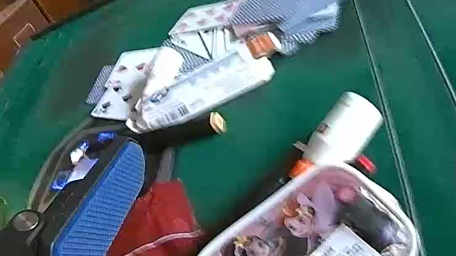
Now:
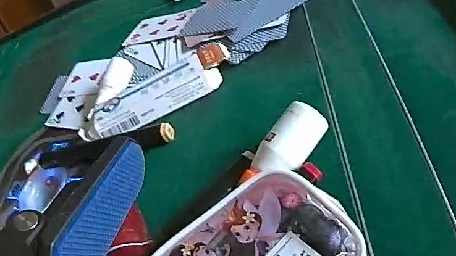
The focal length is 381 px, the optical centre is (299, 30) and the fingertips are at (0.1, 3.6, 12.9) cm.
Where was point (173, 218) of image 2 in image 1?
[225, 210]
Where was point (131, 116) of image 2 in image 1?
[179, 106]
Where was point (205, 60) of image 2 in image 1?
[255, 49]
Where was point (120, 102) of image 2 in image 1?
[168, 92]
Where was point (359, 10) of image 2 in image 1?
[410, 0]
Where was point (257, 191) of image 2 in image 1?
[311, 184]
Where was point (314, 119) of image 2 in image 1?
[366, 110]
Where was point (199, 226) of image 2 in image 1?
[253, 218]
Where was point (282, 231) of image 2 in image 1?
[335, 223]
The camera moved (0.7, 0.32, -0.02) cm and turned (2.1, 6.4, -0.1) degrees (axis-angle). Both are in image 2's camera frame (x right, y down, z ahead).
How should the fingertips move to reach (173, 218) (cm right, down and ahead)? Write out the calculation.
Same point in image 1: (225, 210)
Lens distortion: too large to triangulate
Depth by eye ≈ 21.4 cm
Right of the camera ≈ -8.1 cm
Down from the camera ≈ 12.2 cm
From the fingertips = (right, down, depth) − fingertips = (-8.1, 12.2, 21.4) − (0.1, 3.6, 12.9) = (-8.2, 8.6, 8.5) cm
If I closed now, would that point be between the fingertips? no
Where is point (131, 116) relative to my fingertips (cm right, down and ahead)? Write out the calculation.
Same point in image 1: (179, 106)
Lens distortion: too large to triangulate
Depth by eye ≈ 28.7 cm
Right of the camera ≈ -13.9 cm
Down from the camera ≈ 7.1 cm
From the fingertips = (right, down, depth) − fingertips = (-13.9, 7.1, 28.7) − (0.1, 3.6, 12.9) = (-14.0, 3.5, 15.8) cm
If I closed now, would that point be between the fingertips? no
